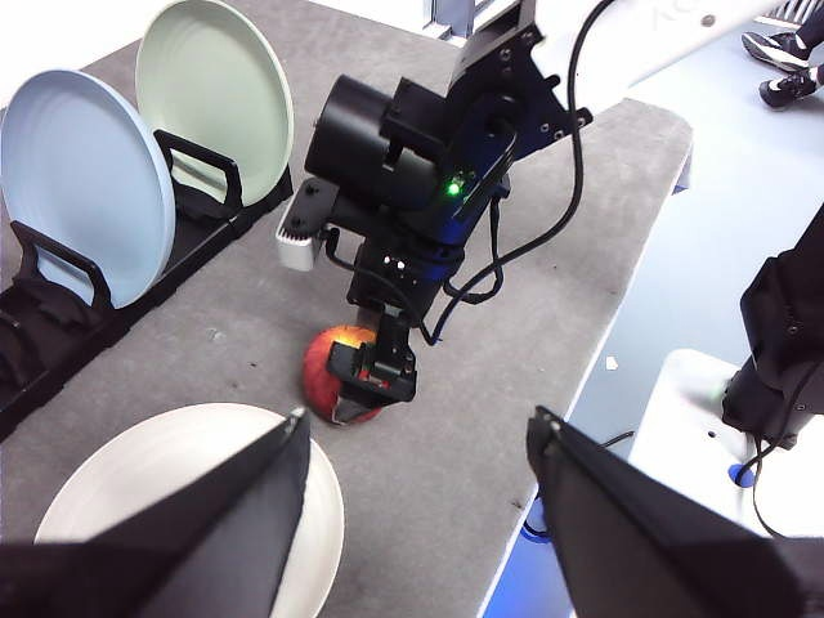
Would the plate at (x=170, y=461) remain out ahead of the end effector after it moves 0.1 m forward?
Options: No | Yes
Yes
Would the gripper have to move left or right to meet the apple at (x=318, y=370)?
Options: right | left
left
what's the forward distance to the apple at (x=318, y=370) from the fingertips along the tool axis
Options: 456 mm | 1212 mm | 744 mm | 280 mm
280 mm
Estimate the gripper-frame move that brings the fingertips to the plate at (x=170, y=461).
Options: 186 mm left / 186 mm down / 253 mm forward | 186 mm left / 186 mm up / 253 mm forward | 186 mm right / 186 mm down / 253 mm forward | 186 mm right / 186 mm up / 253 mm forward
186 mm left / 186 mm down / 253 mm forward
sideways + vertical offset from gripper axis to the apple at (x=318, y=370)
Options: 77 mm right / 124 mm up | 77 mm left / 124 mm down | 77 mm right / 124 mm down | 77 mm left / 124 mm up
77 mm left / 124 mm down
